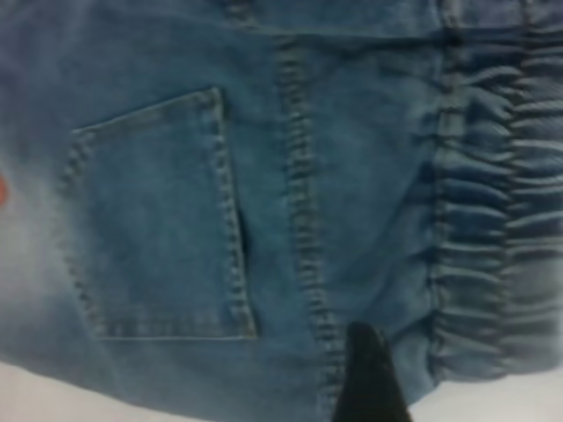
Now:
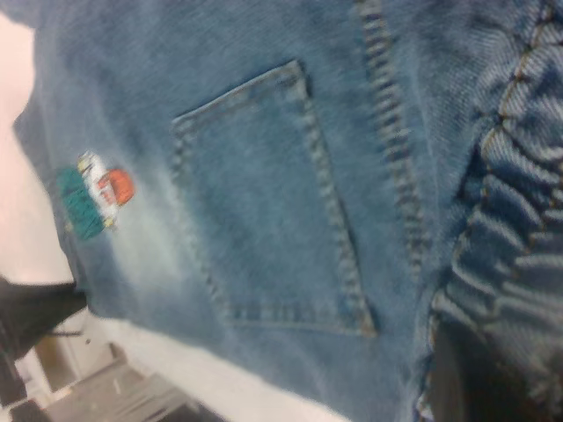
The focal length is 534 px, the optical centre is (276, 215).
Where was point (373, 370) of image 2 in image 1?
[255, 366]
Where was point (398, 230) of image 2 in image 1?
[291, 241]
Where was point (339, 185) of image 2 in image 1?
[241, 199]
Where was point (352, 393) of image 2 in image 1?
[232, 390]
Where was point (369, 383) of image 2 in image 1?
[250, 379]
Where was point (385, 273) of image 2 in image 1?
[275, 278]
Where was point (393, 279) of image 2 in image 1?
[282, 282]
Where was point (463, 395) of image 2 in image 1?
on the gripper
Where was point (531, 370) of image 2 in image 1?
on the gripper
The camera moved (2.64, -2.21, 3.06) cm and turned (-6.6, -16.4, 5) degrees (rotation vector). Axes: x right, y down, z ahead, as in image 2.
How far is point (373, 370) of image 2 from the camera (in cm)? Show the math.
Same point in image 1: (255, 366)
Lens distortion: small
With the camera's turn undone = (255, 366) rotated by (6.6, 16.4, -5) degrees = (420, 299)
Parallax in y = 299 − 370 = -71 px
Pixels from centre = 299 − 215 = 84 px
Depth = (focal length × move down − pixels from centre × move ahead) ÷ parallax = (534 × (-2.21) − 84 × 3.06) ÷ (-71) = (-1180.14 − 257.04) ÷ (-71) = -1437.18 ÷ (-71) = 20.2 cm
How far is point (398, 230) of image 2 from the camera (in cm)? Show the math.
Same point in image 1: (291, 241)
Lens distortion: small
With the camera's turn undone = (291, 241) rotated by (6.6, 16.4, -5) degrees = (449, 170)
Parallax in y = 170 − 230 = -60 px
Pixels from centre = 170 − 215 = -45 px
Depth = (focal length × move down − pixels from centre × move ahead) ÷ parallax = (534 × (-2.21) − (-45) × 3.06) ÷ (-60) = (-1180.14 − (-137.7)) ÷ (-60) = -1042.44 ÷ (-60) = 17.4 cm
